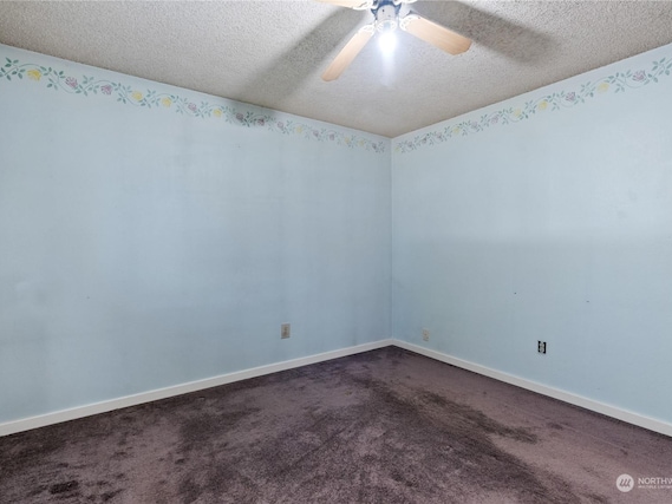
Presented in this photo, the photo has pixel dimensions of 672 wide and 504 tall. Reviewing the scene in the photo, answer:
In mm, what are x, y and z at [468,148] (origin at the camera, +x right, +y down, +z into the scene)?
(1179, -931, 3208)

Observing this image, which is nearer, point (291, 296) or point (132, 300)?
point (132, 300)

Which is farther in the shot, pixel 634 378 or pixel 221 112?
pixel 221 112

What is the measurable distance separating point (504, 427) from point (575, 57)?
2.34 meters

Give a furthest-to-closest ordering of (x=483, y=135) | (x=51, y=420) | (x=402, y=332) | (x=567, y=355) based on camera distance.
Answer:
(x=402, y=332), (x=483, y=135), (x=567, y=355), (x=51, y=420)

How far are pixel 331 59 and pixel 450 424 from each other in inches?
94.7

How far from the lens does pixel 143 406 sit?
241cm

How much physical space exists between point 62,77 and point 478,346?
12.0 feet

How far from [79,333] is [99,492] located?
3.46 ft

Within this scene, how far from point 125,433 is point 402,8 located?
271 centimetres

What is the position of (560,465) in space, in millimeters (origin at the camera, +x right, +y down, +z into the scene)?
(1144, 1092, 1845)

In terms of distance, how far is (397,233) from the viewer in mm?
3891

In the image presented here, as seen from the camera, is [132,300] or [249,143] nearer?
[132,300]

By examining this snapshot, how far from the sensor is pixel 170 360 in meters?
2.59

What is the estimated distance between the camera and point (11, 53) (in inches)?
79.8

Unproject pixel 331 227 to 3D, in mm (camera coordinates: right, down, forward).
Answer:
(-51, -243, 3467)

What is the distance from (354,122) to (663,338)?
277 centimetres

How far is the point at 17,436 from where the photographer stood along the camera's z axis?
2010mm

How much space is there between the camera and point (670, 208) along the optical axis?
84.5 inches

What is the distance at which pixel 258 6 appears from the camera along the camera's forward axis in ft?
5.58

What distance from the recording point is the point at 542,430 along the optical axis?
219 centimetres

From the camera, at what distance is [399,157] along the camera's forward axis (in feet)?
12.6

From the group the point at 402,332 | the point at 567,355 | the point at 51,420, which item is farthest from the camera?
the point at 402,332
